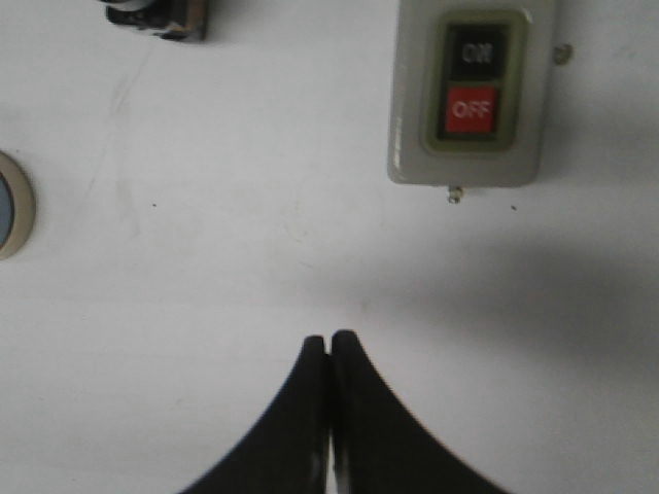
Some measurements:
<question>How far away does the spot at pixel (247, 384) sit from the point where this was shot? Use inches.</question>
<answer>It's 11.0in away.</answer>
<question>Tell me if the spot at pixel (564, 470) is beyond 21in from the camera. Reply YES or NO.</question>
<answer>NO</answer>
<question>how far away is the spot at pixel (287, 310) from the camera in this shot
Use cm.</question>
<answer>That's 27.2cm.</answer>
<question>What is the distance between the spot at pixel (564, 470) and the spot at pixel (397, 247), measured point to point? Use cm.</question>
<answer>Roughly 14.6cm in a straight line.</answer>
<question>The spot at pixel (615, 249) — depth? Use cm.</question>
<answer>It's roughly 25.1cm from the lens.</answer>
